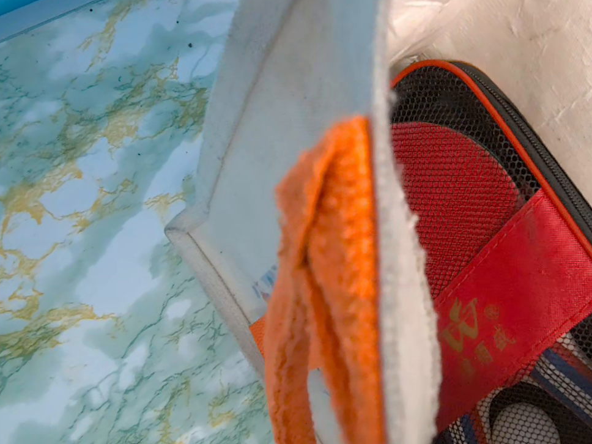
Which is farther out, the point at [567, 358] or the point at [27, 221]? the point at [27, 221]
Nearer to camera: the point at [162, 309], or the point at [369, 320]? the point at [369, 320]
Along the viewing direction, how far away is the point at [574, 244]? ~19.1 centimetres
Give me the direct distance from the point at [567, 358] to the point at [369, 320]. ~20.8 centimetres
